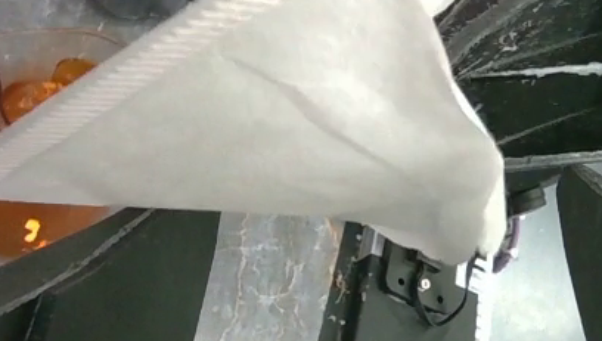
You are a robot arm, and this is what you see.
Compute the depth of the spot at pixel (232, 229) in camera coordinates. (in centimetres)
47 centimetres from the camera.
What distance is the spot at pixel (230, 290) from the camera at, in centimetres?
It's 45 centimetres away.
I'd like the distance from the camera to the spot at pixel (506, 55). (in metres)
Close to 0.12 metres.
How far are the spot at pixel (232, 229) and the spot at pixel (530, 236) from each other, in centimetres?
Just about 31 centimetres.
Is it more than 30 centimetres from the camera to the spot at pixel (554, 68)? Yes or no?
No.
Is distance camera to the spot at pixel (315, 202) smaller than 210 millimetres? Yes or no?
Yes.
